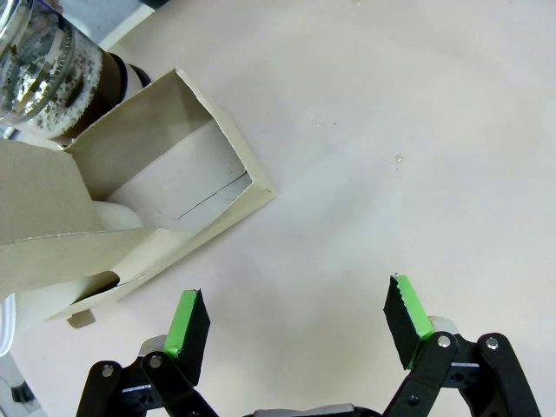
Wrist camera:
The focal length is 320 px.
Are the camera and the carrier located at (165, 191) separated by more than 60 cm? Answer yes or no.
no
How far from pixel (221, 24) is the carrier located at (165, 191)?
16.7 cm
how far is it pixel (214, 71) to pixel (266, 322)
21.9 cm
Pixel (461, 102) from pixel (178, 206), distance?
25.8 cm
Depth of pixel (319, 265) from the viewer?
23.7 cm
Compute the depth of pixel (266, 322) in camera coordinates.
24.1 cm
